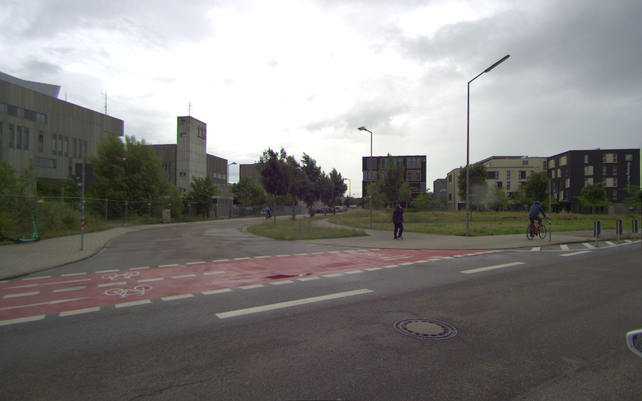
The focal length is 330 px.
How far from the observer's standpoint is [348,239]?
15708 mm

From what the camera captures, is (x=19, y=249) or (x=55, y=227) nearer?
(x=19, y=249)

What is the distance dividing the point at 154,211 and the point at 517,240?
1222 inches

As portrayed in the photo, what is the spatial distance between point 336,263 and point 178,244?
769cm

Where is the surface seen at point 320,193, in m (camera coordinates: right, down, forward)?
(-0.49, -1.33, 50.56)

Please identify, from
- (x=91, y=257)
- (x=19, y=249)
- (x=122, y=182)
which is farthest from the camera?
(x=122, y=182)

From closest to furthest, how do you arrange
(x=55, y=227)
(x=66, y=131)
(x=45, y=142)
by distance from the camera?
(x=55, y=227), (x=45, y=142), (x=66, y=131)

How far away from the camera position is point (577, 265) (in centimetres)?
889

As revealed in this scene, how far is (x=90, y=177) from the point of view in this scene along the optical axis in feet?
42.2

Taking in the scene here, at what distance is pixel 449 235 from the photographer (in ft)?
55.3

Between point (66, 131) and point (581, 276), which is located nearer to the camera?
point (581, 276)

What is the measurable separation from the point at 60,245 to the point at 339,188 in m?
56.3

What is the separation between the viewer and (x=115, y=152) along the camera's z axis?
32.6 meters

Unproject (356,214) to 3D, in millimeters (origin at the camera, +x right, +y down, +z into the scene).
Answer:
(4285, 1367, 42718)

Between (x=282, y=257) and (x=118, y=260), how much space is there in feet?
15.3

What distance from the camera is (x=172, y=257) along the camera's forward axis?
9.88 m

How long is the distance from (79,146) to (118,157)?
57332 millimetres

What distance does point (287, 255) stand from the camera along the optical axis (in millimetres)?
10440

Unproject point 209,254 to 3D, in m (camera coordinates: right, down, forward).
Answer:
(-3.60, 1.58, 10.42)

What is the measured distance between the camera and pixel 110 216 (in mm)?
29884

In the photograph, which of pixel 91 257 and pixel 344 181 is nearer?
pixel 91 257

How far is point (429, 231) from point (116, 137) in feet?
99.7

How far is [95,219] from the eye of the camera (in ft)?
73.5
